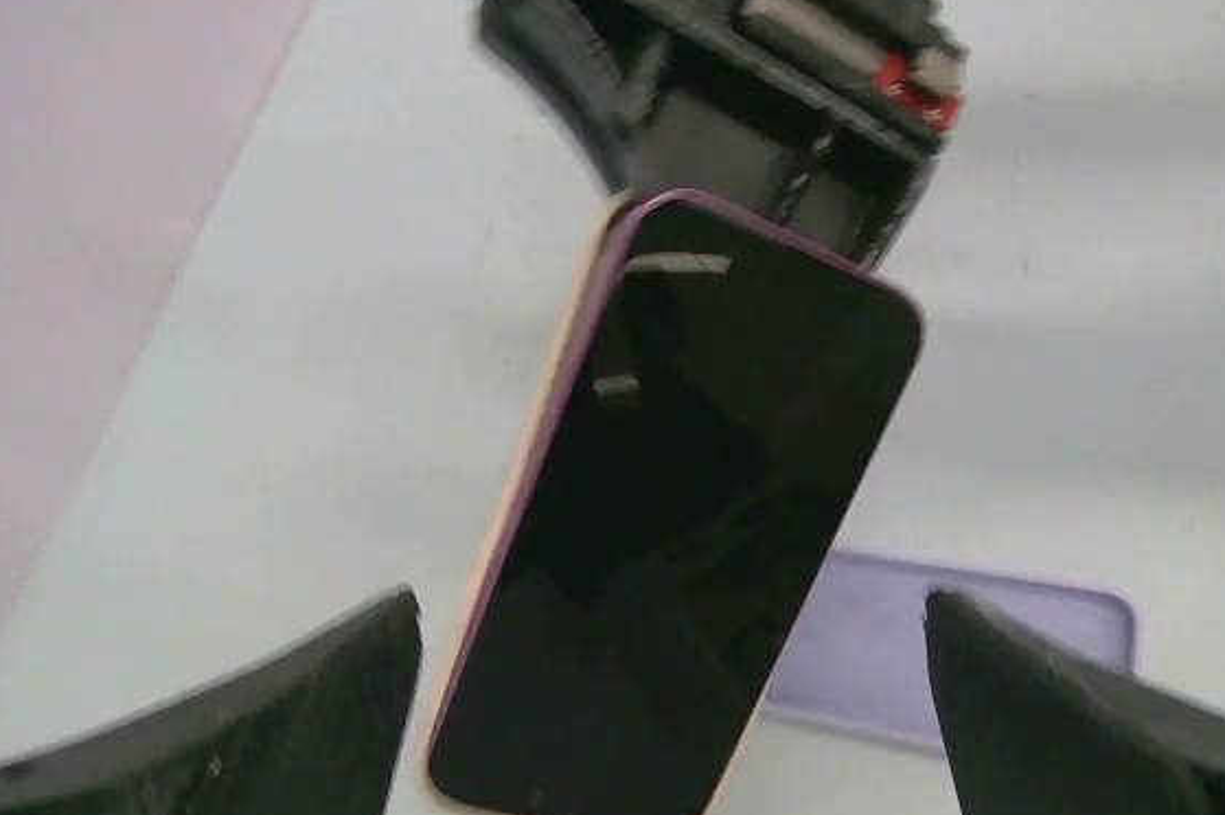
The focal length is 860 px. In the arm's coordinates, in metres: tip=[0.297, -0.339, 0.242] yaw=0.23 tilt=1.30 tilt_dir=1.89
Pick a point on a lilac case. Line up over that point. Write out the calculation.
Lilac case: pixel (849, 673)
Where the gripper would land: (747, 667)
Offset right in the picture ≈ 0.001 m
Offset up in the picture ≈ 0.033 m
Picture right, in the arm's axes = (cos(yaw), sin(yaw)) = (cos(0.23), sin(0.23)) = (0.974, 0.228)
Picture up, in the arm's axes = (-sin(yaw), cos(yaw)) = (-0.228, 0.974)
Move = offset right * picture right + offset up * picture up = 0.001 * (0.974, 0.228) + 0.033 * (-0.228, 0.974) = (-0.007, 0.032) m
Target = tip + move = (0.297, -0.339) + (-0.007, 0.032) = (0.290, -0.307) m
Distance to move = sqrt((-0.007)^2 + 0.032^2) = 0.033 m
Already lined up (within 0.02 m)? 0.033 >= 0.02, so no
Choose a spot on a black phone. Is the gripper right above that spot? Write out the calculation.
Black phone: pixel (733, 364)
Where the gripper would land: (747, 667)
Offset right in the picture ≈ 0.009 m
Offset up in the picture ≈ 0.054 m
Picture right, in the arm's axes = (cos(yaw), sin(yaw)) = (cos(0.23), sin(0.23)) = (0.974, 0.228)
Picture up, in the arm's axes = (-sin(yaw), cos(yaw)) = (-0.228, 0.974)
Move = offset right * picture right + offset up * picture up = 0.009 * (0.974, 0.228) + 0.054 * (-0.228, 0.974) = (-0.004, 0.055) m
Target = tip + move = (0.297, -0.339) + (-0.004, 0.055) = (0.293, -0.284) m
Distance to move = sqrt((-0.004)^2 + 0.055^2) = 0.055 m
Lined up (within 0.02 m)? 0.055 >= 0.02, so no
